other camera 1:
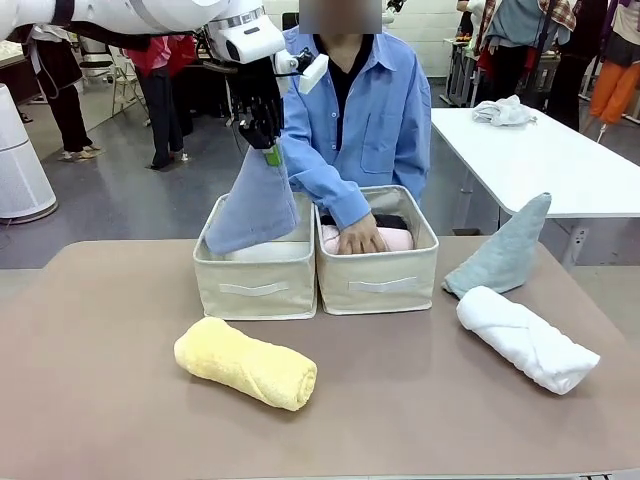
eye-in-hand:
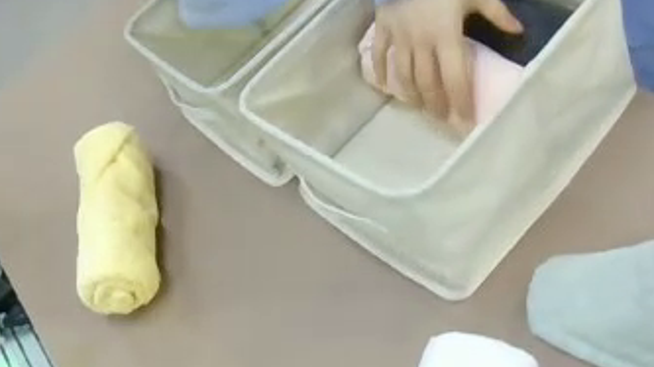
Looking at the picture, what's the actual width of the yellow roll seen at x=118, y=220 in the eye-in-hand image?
8.6 centimetres.

